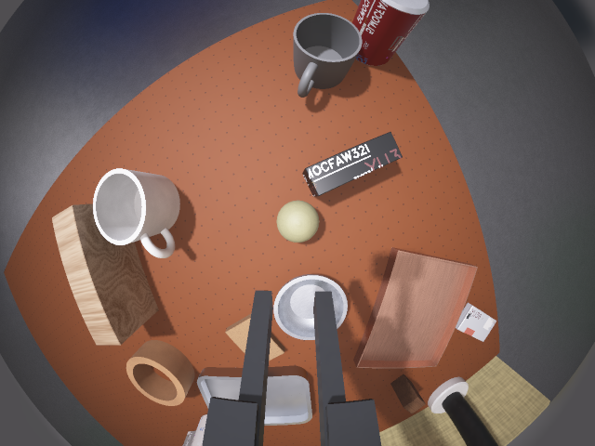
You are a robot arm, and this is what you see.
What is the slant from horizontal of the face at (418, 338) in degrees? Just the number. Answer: 0
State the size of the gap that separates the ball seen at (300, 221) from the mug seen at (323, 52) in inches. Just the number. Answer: 4.4
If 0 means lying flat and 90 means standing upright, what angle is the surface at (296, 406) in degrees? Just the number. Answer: 0
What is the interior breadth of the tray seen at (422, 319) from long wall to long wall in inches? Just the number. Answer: 5.7
